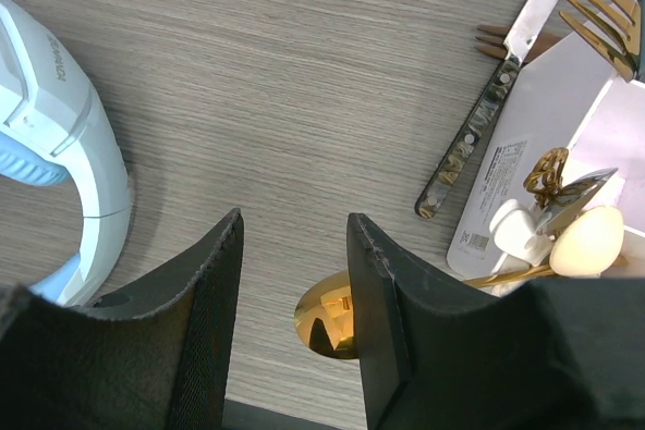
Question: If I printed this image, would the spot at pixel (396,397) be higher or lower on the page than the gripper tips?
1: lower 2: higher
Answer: 1

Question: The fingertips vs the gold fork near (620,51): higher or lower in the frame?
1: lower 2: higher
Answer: 1

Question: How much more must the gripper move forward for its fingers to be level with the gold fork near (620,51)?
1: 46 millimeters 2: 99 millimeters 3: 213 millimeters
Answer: 1

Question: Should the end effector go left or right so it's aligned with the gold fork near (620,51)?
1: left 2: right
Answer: 2

